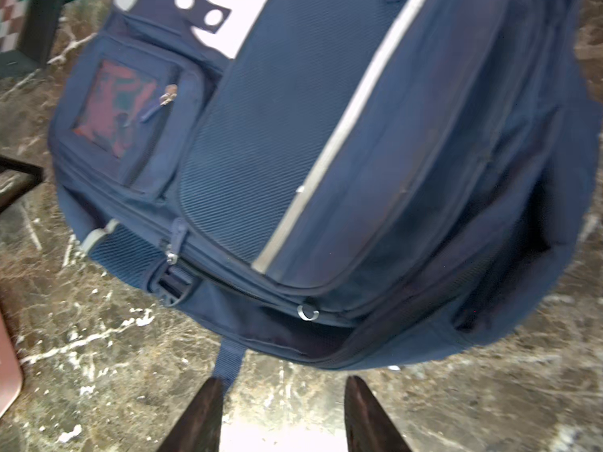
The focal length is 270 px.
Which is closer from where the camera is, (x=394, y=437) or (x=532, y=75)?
(x=394, y=437)

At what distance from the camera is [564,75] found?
15.9 cm

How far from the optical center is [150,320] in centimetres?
25.4

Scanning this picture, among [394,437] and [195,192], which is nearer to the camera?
[394,437]

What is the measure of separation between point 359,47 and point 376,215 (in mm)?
104

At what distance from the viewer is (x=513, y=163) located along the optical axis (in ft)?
0.52

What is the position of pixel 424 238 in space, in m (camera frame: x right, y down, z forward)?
(0.070, 0.007, 0.161)

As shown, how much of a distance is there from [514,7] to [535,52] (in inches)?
1.13

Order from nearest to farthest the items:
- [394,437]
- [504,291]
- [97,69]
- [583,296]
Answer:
1. [394,437]
2. [504,291]
3. [583,296]
4. [97,69]

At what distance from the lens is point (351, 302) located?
171 millimetres

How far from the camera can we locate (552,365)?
178 millimetres

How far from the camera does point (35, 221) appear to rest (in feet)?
1.08

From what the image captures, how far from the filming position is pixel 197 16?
0.23 metres

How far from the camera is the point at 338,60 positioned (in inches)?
7.27

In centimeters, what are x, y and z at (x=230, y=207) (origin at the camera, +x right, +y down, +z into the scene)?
(-5.1, -1.1, 18.6)

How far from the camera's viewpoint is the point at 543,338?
0.598 ft

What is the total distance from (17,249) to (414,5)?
1.620 feet

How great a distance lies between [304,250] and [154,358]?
7.57 inches

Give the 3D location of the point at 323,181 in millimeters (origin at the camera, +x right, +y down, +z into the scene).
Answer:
(13, -25, 171)

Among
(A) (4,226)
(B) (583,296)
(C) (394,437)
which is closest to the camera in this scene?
(C) (394,437)

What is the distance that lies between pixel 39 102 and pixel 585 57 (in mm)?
620

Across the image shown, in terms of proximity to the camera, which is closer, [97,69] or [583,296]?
[583,296]

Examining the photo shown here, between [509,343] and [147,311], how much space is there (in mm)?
300
